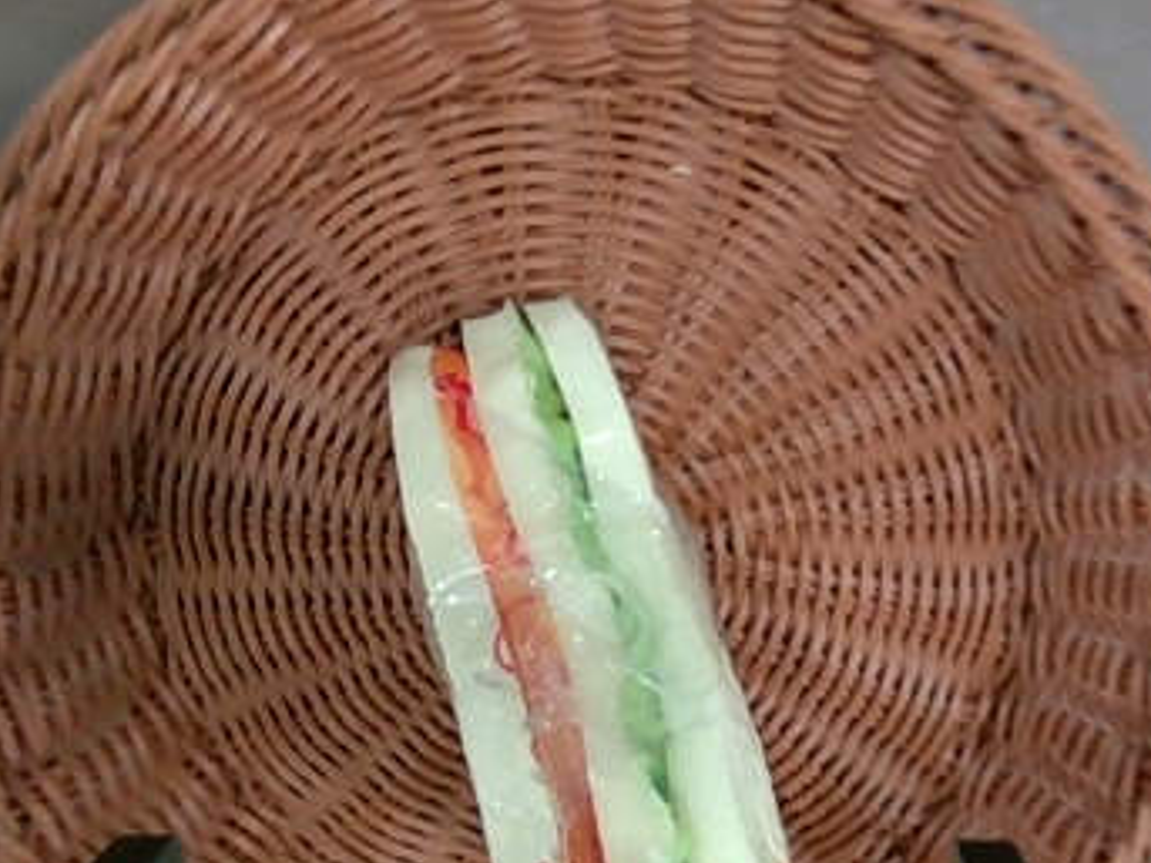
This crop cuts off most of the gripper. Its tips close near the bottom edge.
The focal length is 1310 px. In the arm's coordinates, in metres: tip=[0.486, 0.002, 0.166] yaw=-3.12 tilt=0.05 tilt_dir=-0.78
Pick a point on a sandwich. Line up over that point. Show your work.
Sandwich: pixel (639, 854)
Going straight down, the gripper lands at: (619, 684)
Error right in the picture ≈ 0.005 m
Error up in the picture ≈ -0.022 m
Picture right, in the arm's axes = (cos(yaw), sin(yaw)) = (cos(-3.12), sin(-3.12)) = (-1.000, -0.022)
Picture up, in the arm's axes = (-sin(yaw), cos(yaw)) = (0.022, -1.000)
Move = error right * picture right + error up * picture up = 0.005 * (-1.000, -0.022) + (-0.022) * (0.022, -1.000) = (-0.005, 0.022) m
Goal = tip + move = (0.486, 0.002) + (-0.005, 0.022) = (0.481, 0.024) m
Distance to move = sqrt((-0.005)^2 + 0.022^2) = 0.023 m
Lined up before moving (within 0.02 m)? 0.023 >= 0.02, so no
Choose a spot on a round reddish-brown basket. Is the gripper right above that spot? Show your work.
Round reddish-brown basket: pixel (907, 310)
Going straight down, the gripper lands at: (619, 684)
Error right in the picture ≈ 0.061 m
Error up in the picture ≈ 0.065 m
Picture right, in the arm's axes = (cos(yaw), sin(yaw)) = (cos(-3.12), sin(-3.12)) = (-1.000, -0.022)
Picture up, in the arm's axes = (-sin(yaw), cos(yaw)) = (0.022, -1.000)
Move = error right * picture right + error up * picture up = 0.061 * (-1.000, -0.022) + 0.065 * (0.022, -1.000) = (-0.060, -0.066) m
Goal = tip + move = (0.486, 0.002) + (-0.060, -0.066) = (0.426, -0.064) m
Distance to move = sqrt((-0.060)^2 + (-0.066)^2) = 0.089 m
Lined up (within 0.02 m)? 0.089 >= 0.02, so no
